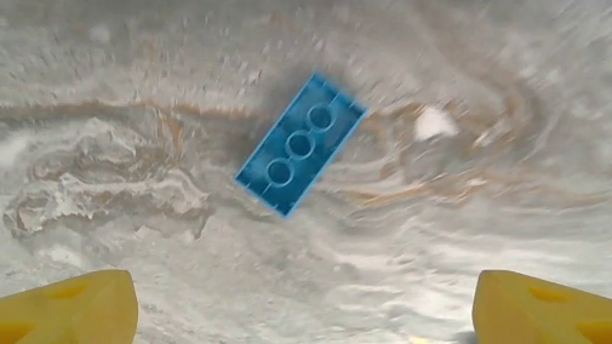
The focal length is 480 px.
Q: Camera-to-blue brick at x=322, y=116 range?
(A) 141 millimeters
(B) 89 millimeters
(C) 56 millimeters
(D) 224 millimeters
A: D
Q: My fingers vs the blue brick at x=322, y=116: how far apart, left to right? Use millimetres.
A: 9 millimeters right
